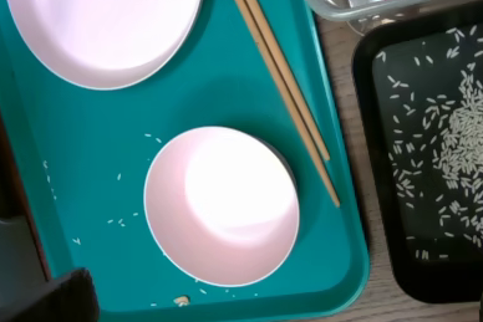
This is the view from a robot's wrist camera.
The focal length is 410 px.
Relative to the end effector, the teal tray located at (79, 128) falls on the left.
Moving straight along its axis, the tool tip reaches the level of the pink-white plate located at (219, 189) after 0.216 meters.
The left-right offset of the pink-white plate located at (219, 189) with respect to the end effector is 0.057 meters left.
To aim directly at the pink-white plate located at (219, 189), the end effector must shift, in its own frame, down.
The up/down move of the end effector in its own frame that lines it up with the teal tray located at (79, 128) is 0.068 meters down.
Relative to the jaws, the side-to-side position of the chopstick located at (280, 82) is 0.006 meters left.
